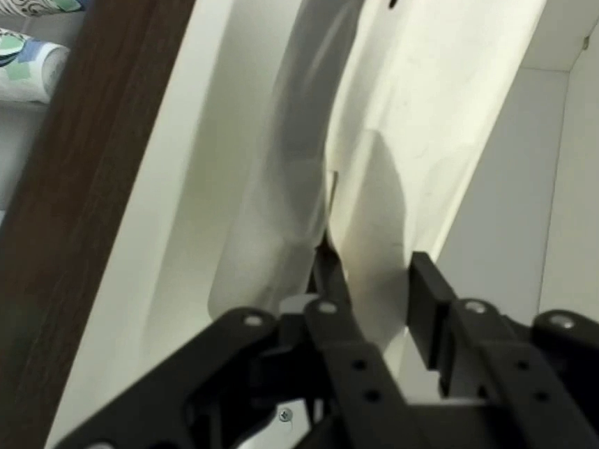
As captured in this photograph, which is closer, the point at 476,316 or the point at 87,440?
the point at 87,440

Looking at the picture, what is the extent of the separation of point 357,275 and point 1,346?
150 mm

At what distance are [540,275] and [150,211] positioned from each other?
39.4 cm

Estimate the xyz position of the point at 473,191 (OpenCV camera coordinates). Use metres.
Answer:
(0.174, -0.033, 0.520)

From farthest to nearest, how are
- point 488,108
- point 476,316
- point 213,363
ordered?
1. point 488,108
2. point 476,316
3. point 213,363

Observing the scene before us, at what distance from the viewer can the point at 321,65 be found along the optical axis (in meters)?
0.151

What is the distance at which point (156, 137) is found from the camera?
0.226 m

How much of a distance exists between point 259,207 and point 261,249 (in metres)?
0.014

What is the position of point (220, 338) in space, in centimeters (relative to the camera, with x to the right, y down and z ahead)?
(-1.8, 2.5, 11.1)

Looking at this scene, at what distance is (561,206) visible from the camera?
48.5cm

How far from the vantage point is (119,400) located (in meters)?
0.091

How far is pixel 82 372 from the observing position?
0.201m

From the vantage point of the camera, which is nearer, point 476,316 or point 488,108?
point 476,316

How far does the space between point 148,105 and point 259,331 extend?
150 millimetres

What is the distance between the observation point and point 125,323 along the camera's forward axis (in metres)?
0.219

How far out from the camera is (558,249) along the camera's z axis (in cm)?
47.1

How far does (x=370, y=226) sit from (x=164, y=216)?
0.375 ft

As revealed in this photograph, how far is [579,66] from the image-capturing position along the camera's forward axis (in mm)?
510

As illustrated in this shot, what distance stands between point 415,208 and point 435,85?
3.7cm

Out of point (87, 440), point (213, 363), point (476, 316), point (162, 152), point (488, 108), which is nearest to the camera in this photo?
point (87, 440)

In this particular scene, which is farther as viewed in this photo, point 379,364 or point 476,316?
point 476,316

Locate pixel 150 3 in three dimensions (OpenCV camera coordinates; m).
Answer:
(-0.072, -0.108, 0.247)

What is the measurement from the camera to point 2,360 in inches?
7.91
